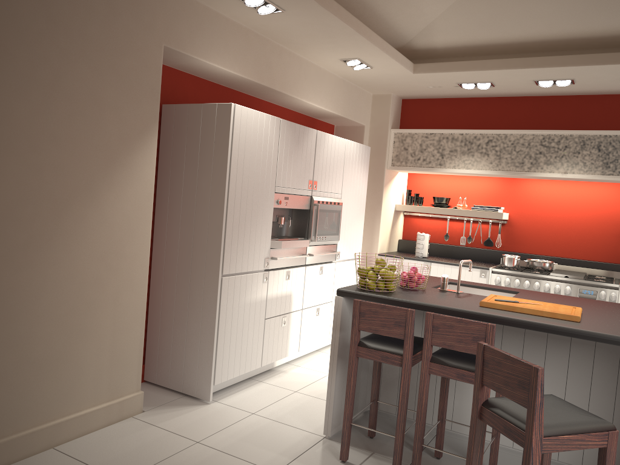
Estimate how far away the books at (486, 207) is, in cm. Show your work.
Endpoints: (472, 207), (504, 209)
Real span: about 39.9 cm
Span in pixels = sqrt((504 - 472)^2 + (209 - 207)^2) = 32 px
Focal length: about 540 px
Distance = focal length * real span / span in pixels = 540 * 39.9 / 32 = 673.3 cm
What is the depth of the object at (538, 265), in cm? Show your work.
Endpoints: (521, 262), (553, 266)
Real span: about 37.8 cm
Span in pixels = sqrt((553 - 521)^2 + (266 - 262)^2) = 32 px
Distance = focal length * real span / span in pixels = 540 * 37.8 / 32 = 637.9 cm
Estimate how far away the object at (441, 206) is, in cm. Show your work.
Endpoints: (432, 206), (449, 206)
Real span: about 21.2 cm
Span in pixels = 449 - 432 = 17 px
Distance = focal length * real span / span in pixels = 540 * 21.2 / 17 = 673.4 cm
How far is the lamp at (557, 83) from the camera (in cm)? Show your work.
Endpoints: (536, 84), (574, 82)
Real span: about 38.8 cm
Span in pixels = sqrt((574 - 536)^2 + (84 - 82)^2) = 38 px
Distance = focal length * real span / span in pixels = 540 * 38.8 / 38 = 551.4 cm
